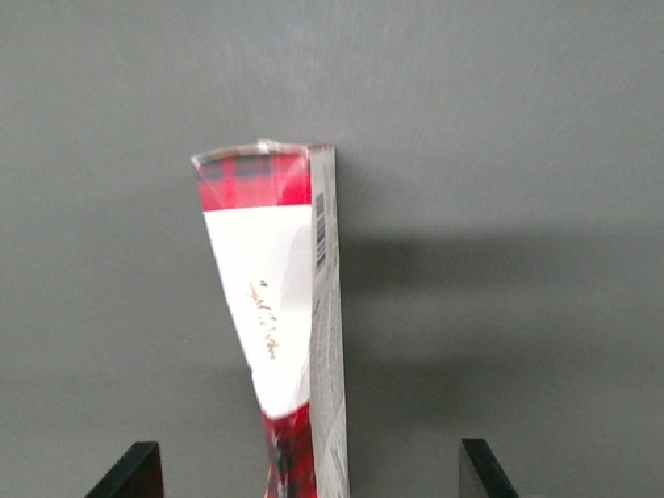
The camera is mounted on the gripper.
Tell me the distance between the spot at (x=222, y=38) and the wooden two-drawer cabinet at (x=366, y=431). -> No wooden two-drawer cabinet in view, so I can't say.
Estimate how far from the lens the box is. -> Somewhere near 18.5 centimeters.
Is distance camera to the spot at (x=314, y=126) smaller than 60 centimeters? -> yes
